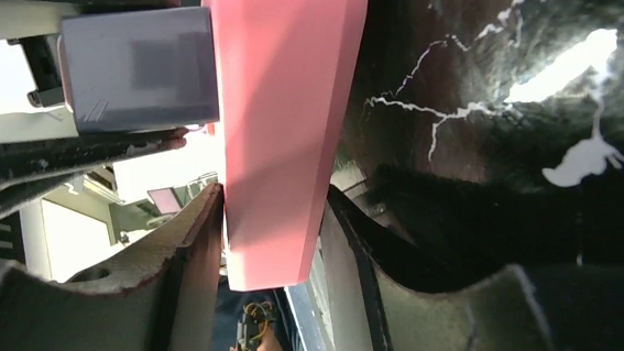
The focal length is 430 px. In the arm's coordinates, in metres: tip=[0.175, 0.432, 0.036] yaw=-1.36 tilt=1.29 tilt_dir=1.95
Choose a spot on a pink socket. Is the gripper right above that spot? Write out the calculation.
Pink socket: at (288, 31)
Where the gripper would land: (345, 168)
Error right in the image ≈ 0.005 m, ignoring height (the point only appears left of the landing spot because of the viewpoint)
Error up in the image ≈ 0.080 m
Image right, in the arm's axes = (cos(yaw), sin(yaw)) = (cos(-1.36), sin(-1.36)) = (0.209, -0.978)
Image up, in the arm's axes = (-sin(yaw), cos(yaw)) = (0.978, 0.209)
Move = error right * image right + error up * image up = 0.005 * (0.209, -0.978) + 0.080 * (0.978, 0.209) = (0.079, 0.012) m
Target = tip + move = (0.175, 0.432) + (0.079, 0.012) = (0.254, 0.444) m
Length of the move = sqrt(0.079^2 + 0.012^2) = 0.080 m
Lined up (within 0.02 m)? 0.080 >= 0.02, so no
